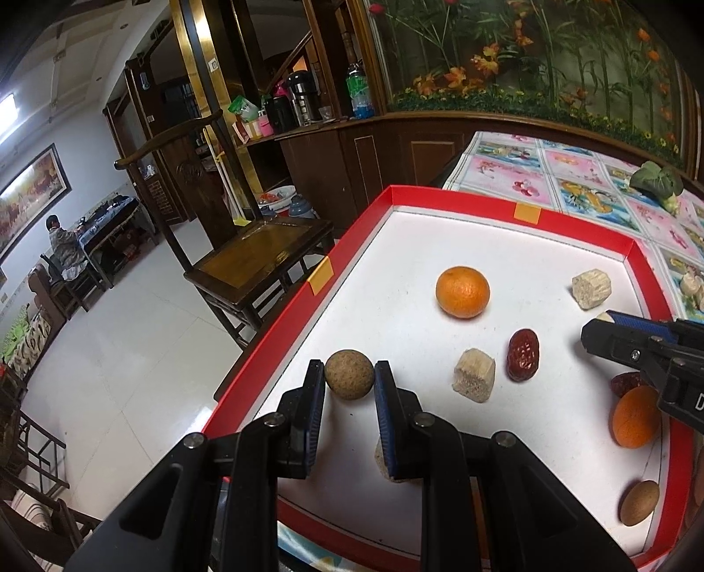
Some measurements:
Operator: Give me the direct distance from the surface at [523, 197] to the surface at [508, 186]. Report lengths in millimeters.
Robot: Best guess: 32 mm.
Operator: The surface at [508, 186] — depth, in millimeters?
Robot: The surface at [508, 186] sits about 290 mm away.
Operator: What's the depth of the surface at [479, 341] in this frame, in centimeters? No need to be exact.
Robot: Looks like 14 cm.
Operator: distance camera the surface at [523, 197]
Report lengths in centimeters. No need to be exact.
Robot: Close to 27 cm.
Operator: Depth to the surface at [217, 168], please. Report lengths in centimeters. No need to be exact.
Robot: 160 cm from the camera.
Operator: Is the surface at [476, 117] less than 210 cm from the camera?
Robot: yes
